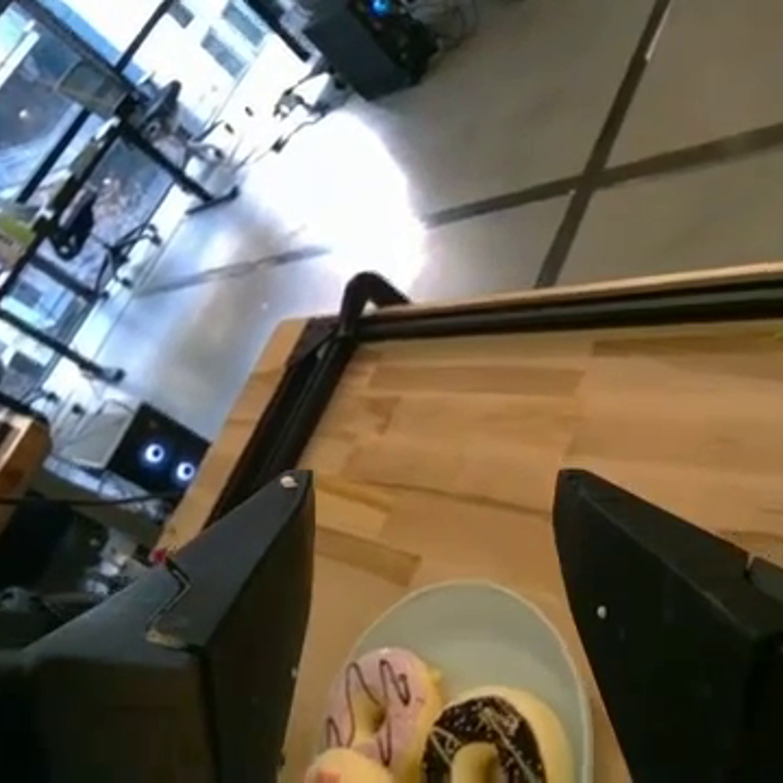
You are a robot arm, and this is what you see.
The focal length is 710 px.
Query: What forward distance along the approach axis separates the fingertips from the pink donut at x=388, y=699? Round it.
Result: Approx. 0.22 m
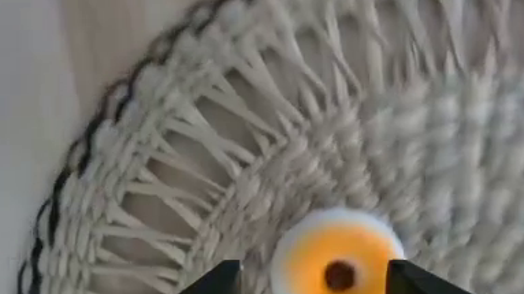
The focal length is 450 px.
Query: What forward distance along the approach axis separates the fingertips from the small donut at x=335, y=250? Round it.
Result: Approx. 0.04 m
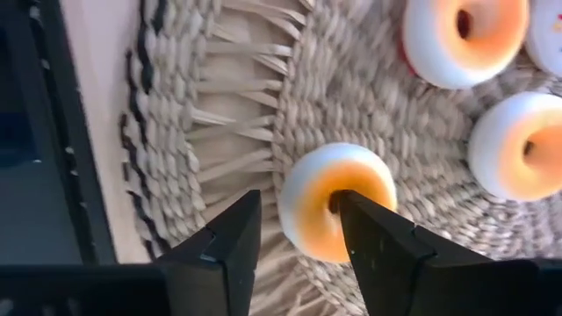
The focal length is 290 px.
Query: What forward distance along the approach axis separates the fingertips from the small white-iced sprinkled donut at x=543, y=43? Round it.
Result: Approx. 0.03 m
